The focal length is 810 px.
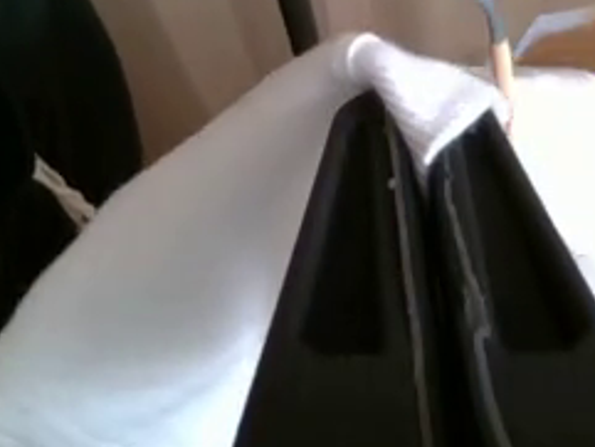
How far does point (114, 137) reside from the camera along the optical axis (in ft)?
2.034

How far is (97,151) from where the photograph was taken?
1.933 feet

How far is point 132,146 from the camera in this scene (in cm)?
65.5

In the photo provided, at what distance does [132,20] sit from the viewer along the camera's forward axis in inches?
39.00

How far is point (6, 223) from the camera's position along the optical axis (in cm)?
43.7

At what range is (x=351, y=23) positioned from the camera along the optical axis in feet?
3.880

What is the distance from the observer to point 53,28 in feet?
1.690
